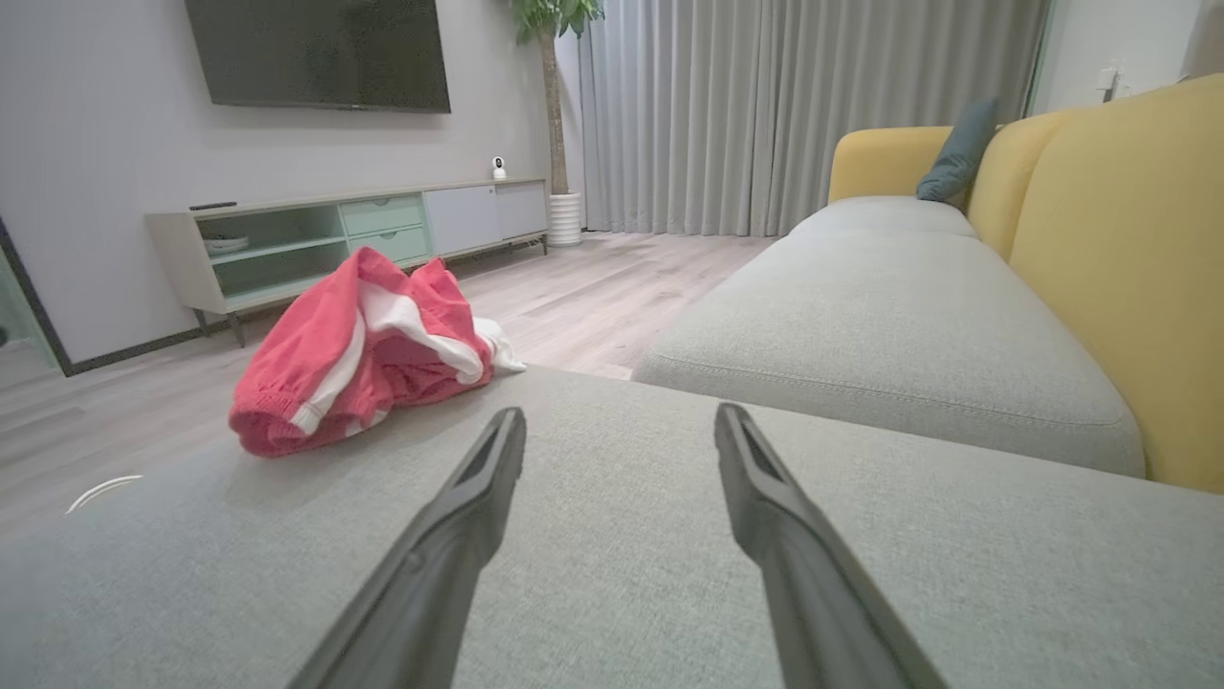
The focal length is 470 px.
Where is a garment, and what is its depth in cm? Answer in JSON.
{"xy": [358, 364], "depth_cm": 36.2}
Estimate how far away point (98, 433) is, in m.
1.225
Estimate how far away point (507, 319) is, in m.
1.949
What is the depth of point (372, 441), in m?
0.379
